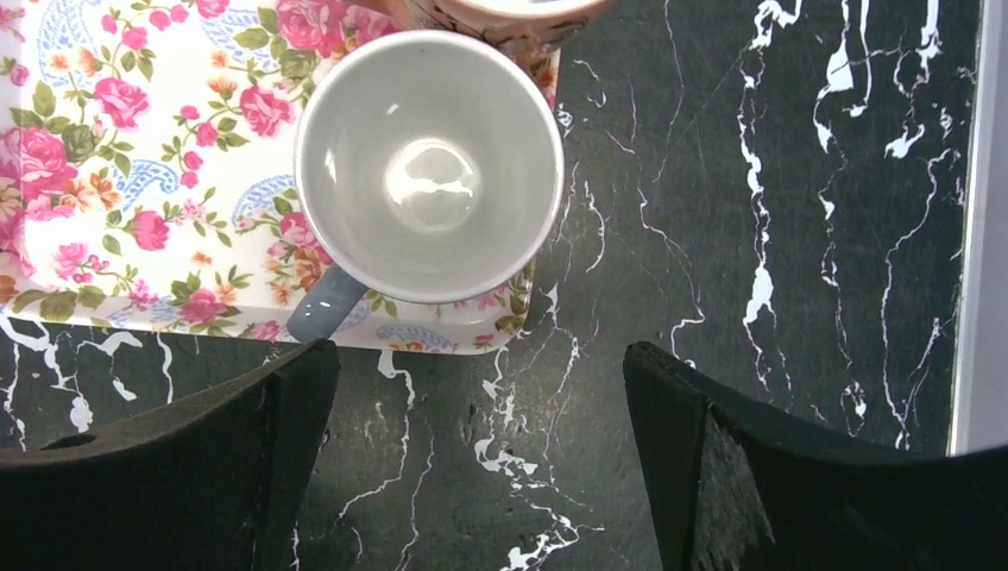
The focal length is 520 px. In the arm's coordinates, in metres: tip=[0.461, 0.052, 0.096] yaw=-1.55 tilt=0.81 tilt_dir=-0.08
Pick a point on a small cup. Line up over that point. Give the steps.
Small cup: at (429, 167)
Spot straight below the gripper: (466, 319)
Gap right in the image: about -0.015 m
Gap up in the image: about 0.062 m
Image right, in the arm's axes = (cos(yaw), sin(yaw)) = (cos(-1.55), sin(-1.55)) = (0.021, -1.000)
Image up, in the arm's axes = (-sin(yaw), cos(yaw)) = (1.000, 0.021)
Move = gap right * image right + gap up * image up = -0.015 * (0.021, -1.000) + 0.062 * (1.000, 0.021) = (0.062, 0.016) m
Target = tip + move = (0.461, 0.052) + (0.062, 0.016) = (0.523, 0.068) m
Length of the move = sqrt(0.062^2 + 0.016^2) = 0.064 m
Lined up already (within 0.02 m)? 0.064 >= 0.02, so no
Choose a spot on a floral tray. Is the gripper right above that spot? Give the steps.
Floral tray: at (143, 156)
Spot straight below the gripper: (466, 319)
Gap right in the image: about -0.127 m
Gap up in the image: about 0.068 m
Image right, in the arm's axes = (cos(yaw), sin(yaw)) = (cos(-1.55), sin(-1.55)) = (0.021, -1.000)
Image up, in the arm's axes = (-sin(yaw), cos(yaw)) = (1.000, 0.021)
Move = gap right * image right + gap up * image up = -0.127 * (0.021, -1.000) + 0.068 * (1.000, 0.021) = (0.065, 0.128) m
Target = tip + move = (0.461, 0.052) + (0.065, 0.128) = (0.526, 0.180) m
Length of the move = sqrt(0.065^2 + 0.128^2) = 0.144 m
Lined up (within 0.02 m)? 0.144 >= 0.02, so no
